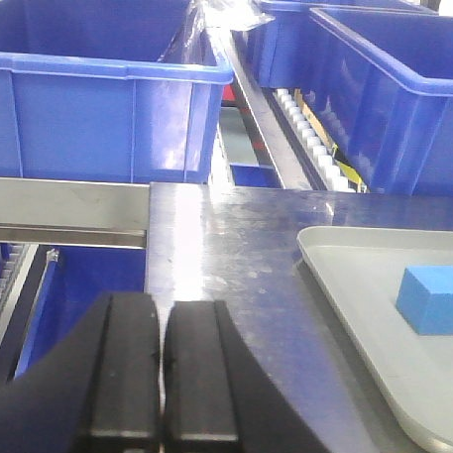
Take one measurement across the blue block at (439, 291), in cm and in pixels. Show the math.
True span ≈ 4.8 cm
Edges: (439, 266), (439, 334)
Apparent span = 334 - 266 = 68 px
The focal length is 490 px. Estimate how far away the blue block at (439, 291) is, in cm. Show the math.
Distance = focal length · true span / apparent span = 490 · 4.8 / 68 = 34.6 cm
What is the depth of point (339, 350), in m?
0.325
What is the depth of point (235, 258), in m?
0.428
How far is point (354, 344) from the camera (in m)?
0.330
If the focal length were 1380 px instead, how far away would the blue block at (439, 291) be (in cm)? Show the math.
Distance = focal length · true span / apparent span = 1380 · 4.8 / 68 = 97.4 cm
